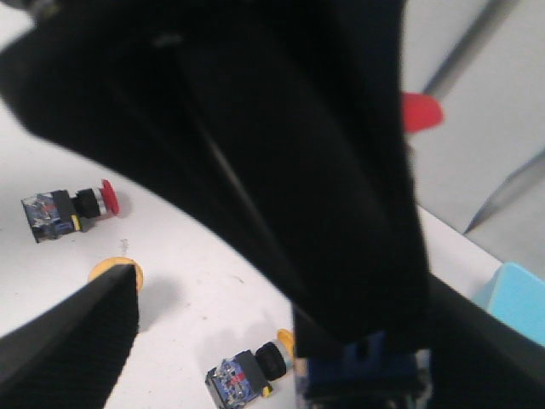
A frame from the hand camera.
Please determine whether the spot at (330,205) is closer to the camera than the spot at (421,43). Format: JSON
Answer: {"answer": true}
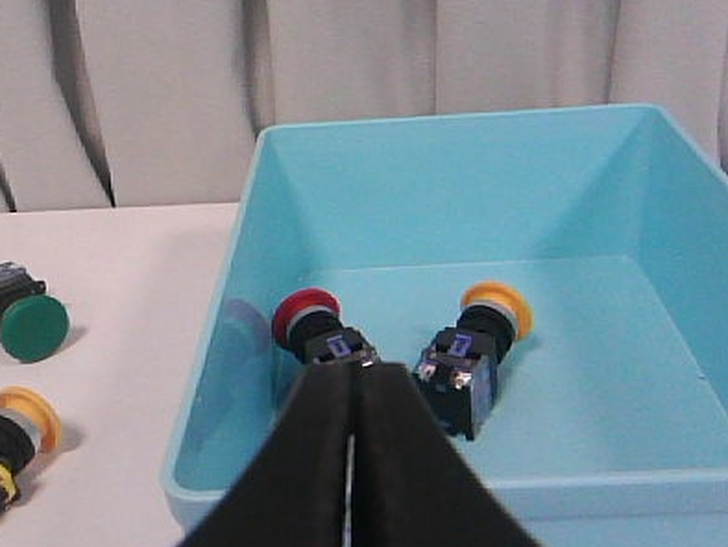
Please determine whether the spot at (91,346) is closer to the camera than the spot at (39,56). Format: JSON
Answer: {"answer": true}
